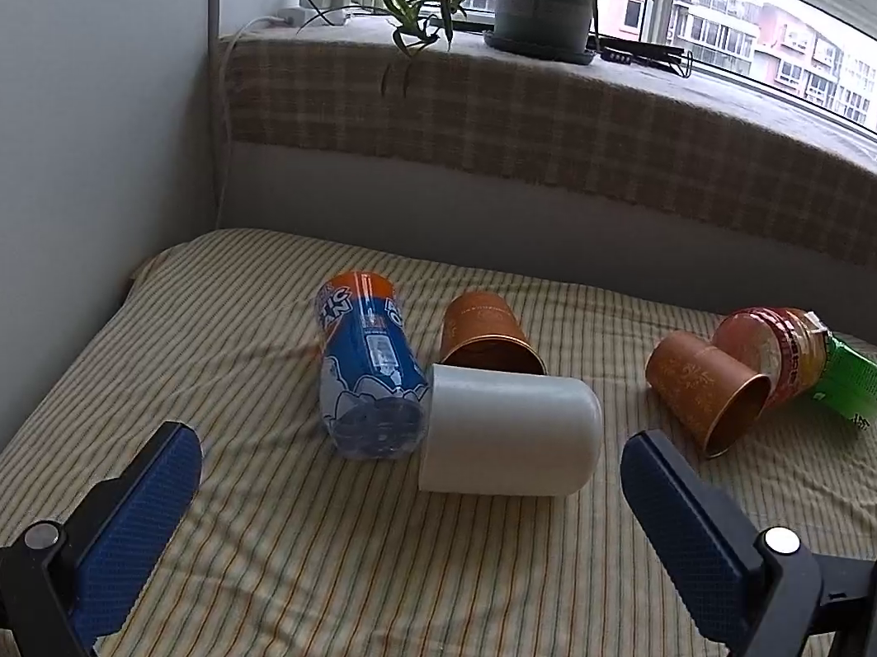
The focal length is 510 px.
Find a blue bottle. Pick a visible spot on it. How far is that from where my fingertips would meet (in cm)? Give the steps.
Where the fingertips would meet: pixel (405, 423), depth: about 13.1 cm
Blue bottle: pixel (368, 380), depth: about 26.9 cm
Ahead = object depth - fingertip depth = 26.9 - 13.1 = 13.8 cm
Right of the fingertips: about -2.0 cm
Down from the fingertips: about 1.3 cm
Distance = sqrt(ahead^2 + right^2 + down^2) = sqrt(13.8^2 + (-2.0)^2 + 1.3^2) = 14.0 cm
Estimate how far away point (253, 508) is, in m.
0.258
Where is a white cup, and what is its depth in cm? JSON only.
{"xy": [508, 435], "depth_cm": 24.6}
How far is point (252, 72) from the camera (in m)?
0.529
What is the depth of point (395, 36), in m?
0.439
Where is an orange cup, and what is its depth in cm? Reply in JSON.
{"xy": [488, 335], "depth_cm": 29.9}
